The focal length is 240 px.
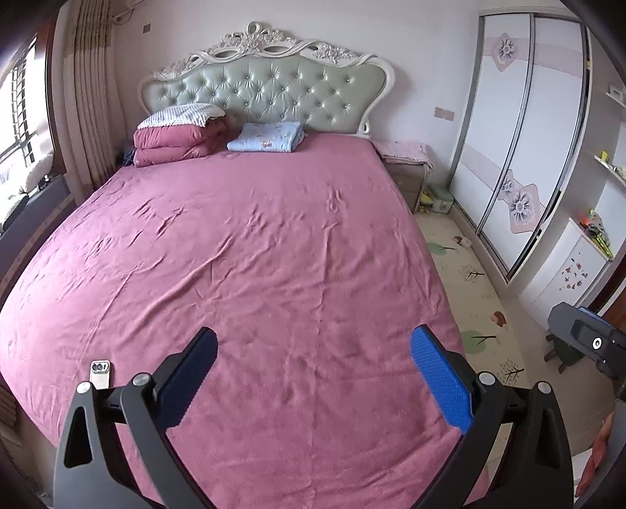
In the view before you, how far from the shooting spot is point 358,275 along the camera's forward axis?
0.658m

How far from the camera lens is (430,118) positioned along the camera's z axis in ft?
5.356

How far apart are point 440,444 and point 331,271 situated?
1.704 feet

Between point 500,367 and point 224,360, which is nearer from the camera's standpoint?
point 224,360

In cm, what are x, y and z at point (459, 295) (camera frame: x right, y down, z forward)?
(90.8, 20.9, 129.5)

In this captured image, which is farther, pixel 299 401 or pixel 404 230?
pixel 404 230

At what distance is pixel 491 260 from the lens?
1.409m

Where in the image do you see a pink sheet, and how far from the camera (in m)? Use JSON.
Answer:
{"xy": [250, 255], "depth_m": 0.697}

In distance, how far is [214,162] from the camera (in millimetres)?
1252

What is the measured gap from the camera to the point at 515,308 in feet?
4.009

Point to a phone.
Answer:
(100, 374)

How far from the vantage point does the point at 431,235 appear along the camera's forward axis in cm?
171.9

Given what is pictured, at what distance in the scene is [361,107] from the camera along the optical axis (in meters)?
1.537

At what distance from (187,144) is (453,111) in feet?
6.990

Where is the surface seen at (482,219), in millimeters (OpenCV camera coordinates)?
(1323, -329, 1531)

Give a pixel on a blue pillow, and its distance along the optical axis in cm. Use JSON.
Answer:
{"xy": [268, 137], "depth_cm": 143.6}

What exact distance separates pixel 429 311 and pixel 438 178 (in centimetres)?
193.3

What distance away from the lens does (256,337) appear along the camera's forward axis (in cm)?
50.7

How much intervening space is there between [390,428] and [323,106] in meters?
1.900

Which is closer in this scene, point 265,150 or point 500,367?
point 500,367
